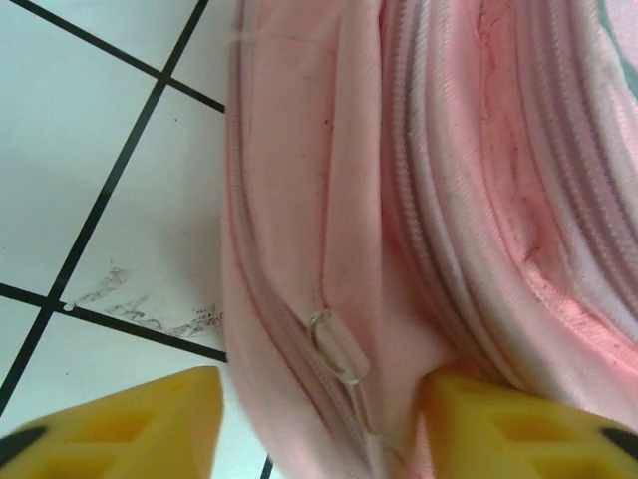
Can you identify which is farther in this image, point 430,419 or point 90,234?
point 90,234

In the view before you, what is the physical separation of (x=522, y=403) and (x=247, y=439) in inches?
4.77

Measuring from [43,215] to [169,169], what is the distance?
4.8cm

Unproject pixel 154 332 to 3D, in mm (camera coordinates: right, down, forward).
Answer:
(-63, 35, 151)

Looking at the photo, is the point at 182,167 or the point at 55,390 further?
the point at 182,167

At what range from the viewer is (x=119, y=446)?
2.37 inches

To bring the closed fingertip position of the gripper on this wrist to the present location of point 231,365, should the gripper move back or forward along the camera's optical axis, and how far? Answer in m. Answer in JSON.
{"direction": "forward", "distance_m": 0.063}

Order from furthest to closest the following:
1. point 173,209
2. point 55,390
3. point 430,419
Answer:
point 173,209 → point 55,390 → point 430,419

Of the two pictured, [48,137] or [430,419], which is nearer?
[430,419]

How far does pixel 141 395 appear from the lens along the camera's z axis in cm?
7.6

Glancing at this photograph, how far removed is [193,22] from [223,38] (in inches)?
0.55

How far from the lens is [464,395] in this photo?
0.076m

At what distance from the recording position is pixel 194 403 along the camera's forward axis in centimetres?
7.4

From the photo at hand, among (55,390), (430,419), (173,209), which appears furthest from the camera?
(173,209)

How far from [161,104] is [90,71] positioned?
0.092ft

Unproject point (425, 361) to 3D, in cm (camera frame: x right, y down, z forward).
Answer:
(2.5, 2.7, 8.9)

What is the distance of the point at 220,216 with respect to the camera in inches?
6.65

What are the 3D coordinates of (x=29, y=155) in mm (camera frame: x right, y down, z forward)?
(-104, -31, 141)

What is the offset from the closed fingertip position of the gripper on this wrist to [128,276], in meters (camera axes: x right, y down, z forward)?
(-0.074, -0.021, 0.056)

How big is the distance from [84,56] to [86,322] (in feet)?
0.338

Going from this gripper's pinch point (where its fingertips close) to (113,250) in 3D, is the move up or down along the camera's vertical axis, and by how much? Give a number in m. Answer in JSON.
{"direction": "up", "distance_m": 0.031}

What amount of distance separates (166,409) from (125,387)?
0.293ft

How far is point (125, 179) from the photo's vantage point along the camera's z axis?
0.505 ft

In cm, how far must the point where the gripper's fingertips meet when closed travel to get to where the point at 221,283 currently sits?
8.3

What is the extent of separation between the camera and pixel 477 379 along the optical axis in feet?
0.273

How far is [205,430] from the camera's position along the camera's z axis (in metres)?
0.080

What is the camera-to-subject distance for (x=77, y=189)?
146 mm
